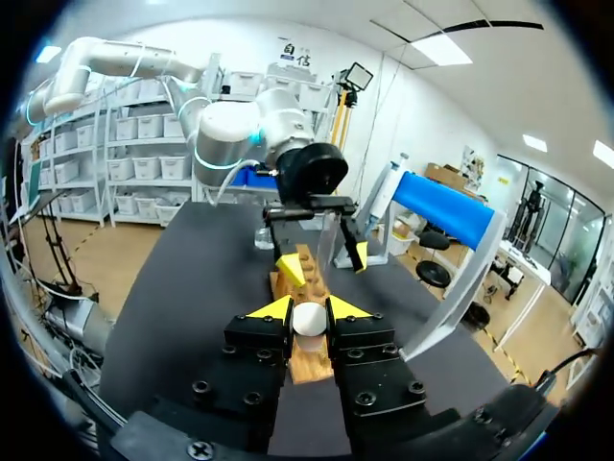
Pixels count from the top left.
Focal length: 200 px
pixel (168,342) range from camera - 212 mm
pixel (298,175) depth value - 234 mm
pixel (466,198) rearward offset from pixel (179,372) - 72 mm
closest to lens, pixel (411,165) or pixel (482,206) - pixel (482,206)
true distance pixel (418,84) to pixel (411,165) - 1423 mm
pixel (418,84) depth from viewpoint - 2316 mm
